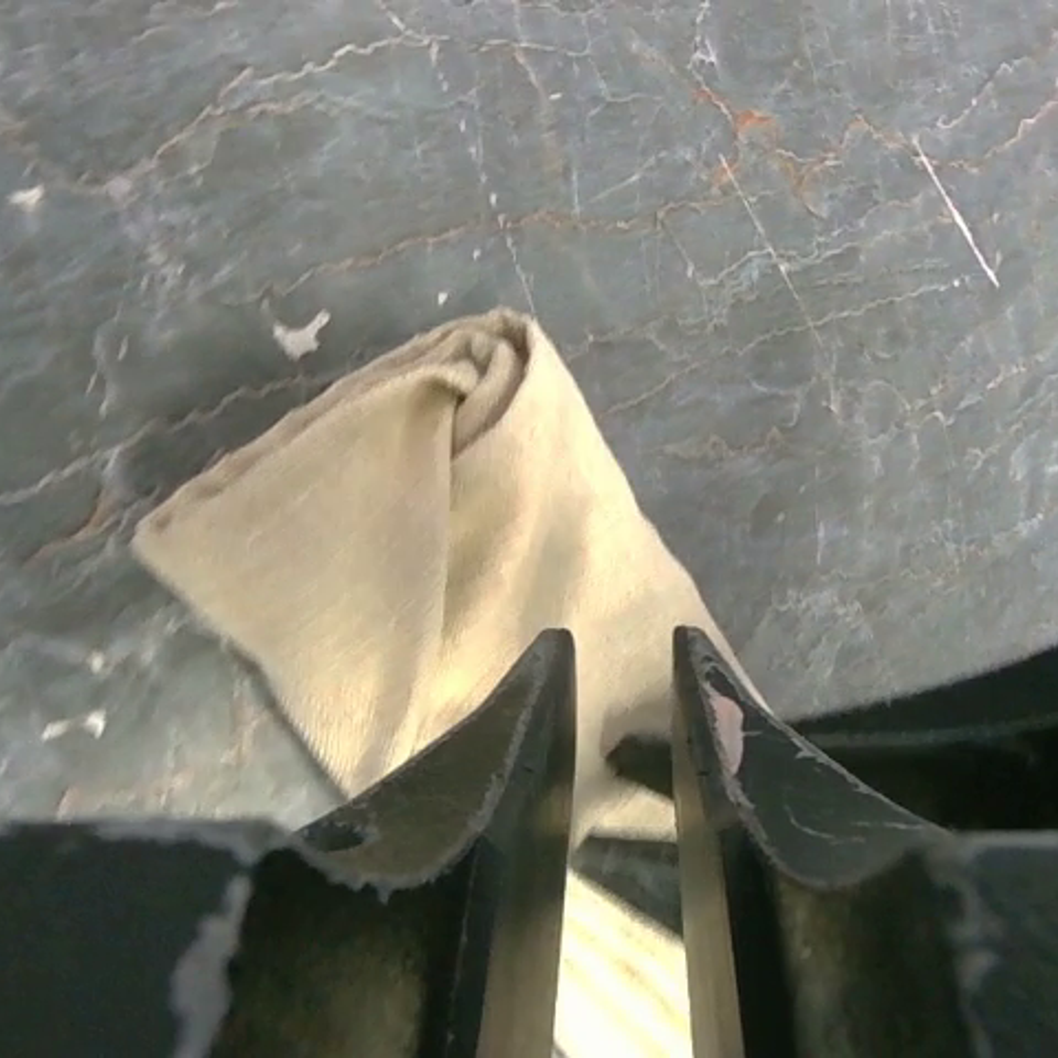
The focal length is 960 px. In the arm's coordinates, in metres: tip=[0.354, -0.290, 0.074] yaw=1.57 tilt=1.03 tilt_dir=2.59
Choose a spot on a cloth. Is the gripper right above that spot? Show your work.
Cloth: pixel (419, 530)
Going straight down, the gripper lands at: (469, 618)
Gap right in the image ≈ -0.012 m
Gap up in the image ≈ 0.018 m
Image right, in the arm's axes = (cos(yaw), sin(yaw)) = (cos(1.57), sin(1.57)) = (0.001, 1.000)
Image up, in the arm's axes = (-sin(yaw), cos(yaw)) = (-1.000, 0.001)
Move = gap right × image right + gap up × image up = -0.012 × (0.001, 1.000) + 0.018 × (-1.000, 0.001) = (-0.018, -0.012) m
New position = tip + move = (0.354, -0.290) + (-0.018, -0.012) = (0.336, -0.302) m
Length of the move = √((-0.018)² + (-0.012)²) = 0.022 m
Lined up (within 0.02 m)? 0.022 ≥ 0.02, so no
